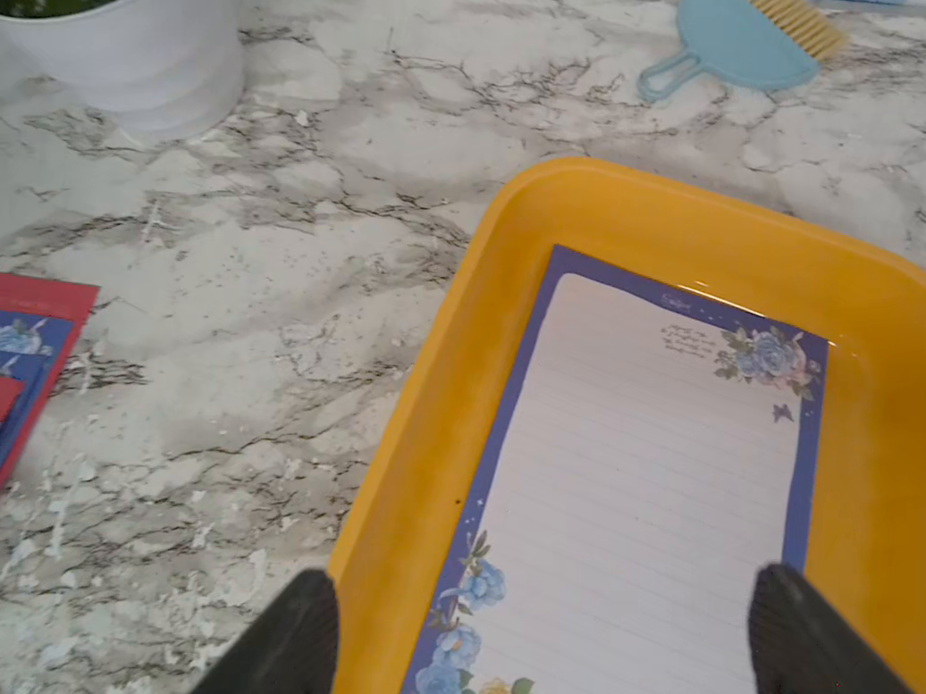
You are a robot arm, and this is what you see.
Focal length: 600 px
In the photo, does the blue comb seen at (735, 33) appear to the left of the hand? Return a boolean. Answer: false
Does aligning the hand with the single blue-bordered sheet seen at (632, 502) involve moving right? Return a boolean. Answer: true
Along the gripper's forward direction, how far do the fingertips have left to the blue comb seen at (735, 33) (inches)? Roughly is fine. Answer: Something like 16 inches.
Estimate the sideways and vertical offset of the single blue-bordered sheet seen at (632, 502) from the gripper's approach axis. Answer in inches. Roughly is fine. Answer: It's 2 inches right and 6 inches down in the gripper's frame.
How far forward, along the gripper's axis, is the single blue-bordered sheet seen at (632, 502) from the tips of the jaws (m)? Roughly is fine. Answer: Around 0.16 metres to go.
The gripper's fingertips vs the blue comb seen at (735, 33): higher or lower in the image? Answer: In the image, the gripper's fingertips appear lower than the blue comb seen at (735, 33).
